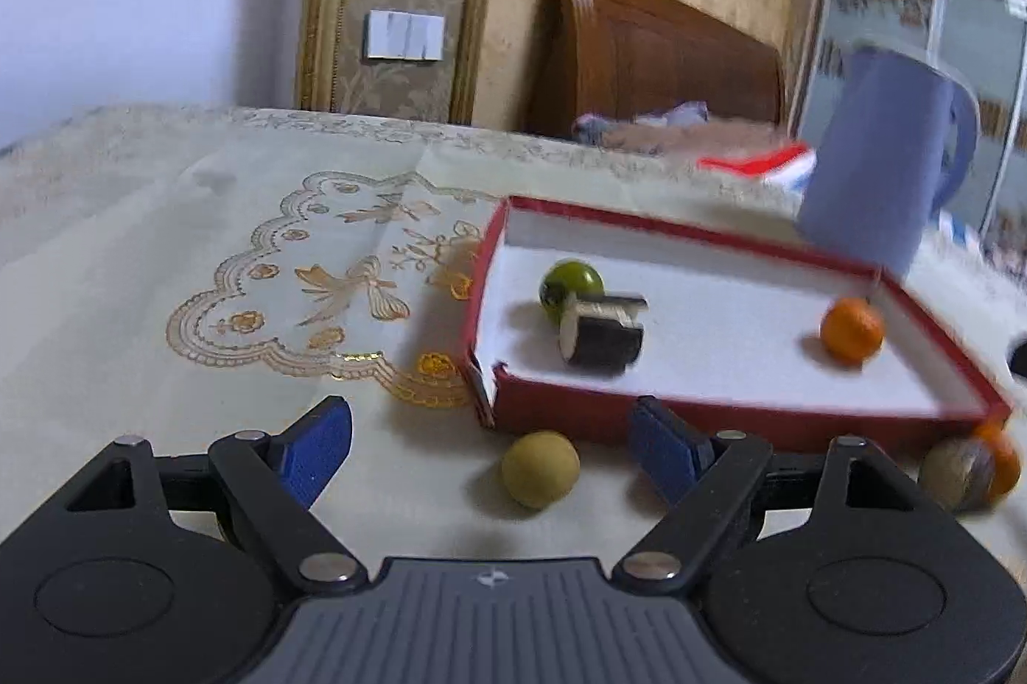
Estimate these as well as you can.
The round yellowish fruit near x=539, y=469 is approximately 2.7 cm in width.
